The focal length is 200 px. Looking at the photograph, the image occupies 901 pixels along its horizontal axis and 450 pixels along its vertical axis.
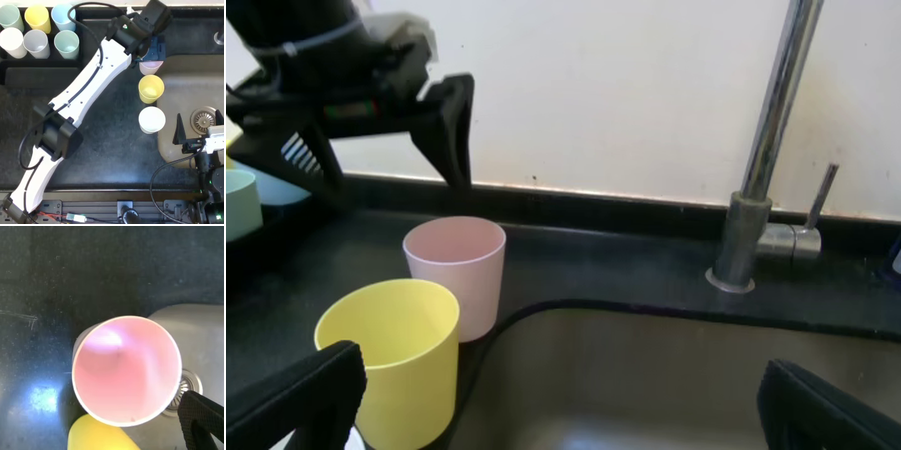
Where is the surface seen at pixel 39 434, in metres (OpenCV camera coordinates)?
(-0.076, 0.102, 0.200)

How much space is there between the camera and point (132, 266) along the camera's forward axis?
0.223 meters

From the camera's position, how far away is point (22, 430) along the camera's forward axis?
0.634 feet

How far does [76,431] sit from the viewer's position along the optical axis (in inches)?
7.77

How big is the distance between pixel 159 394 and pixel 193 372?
13.5cm

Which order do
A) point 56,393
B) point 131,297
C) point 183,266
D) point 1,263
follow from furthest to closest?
point 183,266 > point 131,297 > point 56,393 > point 1,263

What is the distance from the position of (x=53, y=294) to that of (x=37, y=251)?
4.3 centimetres

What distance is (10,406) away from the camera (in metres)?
0.187

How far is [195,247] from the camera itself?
25.1 centimetres

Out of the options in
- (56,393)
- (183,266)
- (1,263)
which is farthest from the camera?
(183,266)

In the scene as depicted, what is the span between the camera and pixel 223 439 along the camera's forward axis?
6.9 cm

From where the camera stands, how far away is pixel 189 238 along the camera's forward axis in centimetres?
24.6

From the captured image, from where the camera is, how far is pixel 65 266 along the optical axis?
0.643 feet

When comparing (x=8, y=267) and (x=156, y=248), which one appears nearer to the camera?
(x=8, y=267)

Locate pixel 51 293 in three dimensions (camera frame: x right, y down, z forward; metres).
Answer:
(-0.060, -0.045, 0.193)

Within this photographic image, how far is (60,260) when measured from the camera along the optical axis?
0.193 meters

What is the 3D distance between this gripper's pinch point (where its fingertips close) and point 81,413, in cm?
13.0

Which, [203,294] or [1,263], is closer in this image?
[1,263]

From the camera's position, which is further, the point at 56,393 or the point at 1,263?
the point at 56,393

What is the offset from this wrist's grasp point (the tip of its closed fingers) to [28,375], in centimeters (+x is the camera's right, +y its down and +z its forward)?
(-6.5, 0.2, 9.6)

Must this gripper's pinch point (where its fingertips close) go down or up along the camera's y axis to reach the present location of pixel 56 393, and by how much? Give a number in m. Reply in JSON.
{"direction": "down", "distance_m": 0.022}

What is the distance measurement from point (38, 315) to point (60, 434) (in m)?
0.129

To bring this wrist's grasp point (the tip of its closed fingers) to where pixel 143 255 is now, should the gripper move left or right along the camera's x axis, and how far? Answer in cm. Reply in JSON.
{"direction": "right", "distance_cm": 5.1}

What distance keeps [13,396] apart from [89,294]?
0.422ft

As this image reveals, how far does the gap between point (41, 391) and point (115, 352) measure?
86 millimetres

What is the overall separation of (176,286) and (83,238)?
4.60 inches

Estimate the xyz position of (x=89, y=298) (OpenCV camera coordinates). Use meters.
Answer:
(-0.024, -0.041, 0.208)
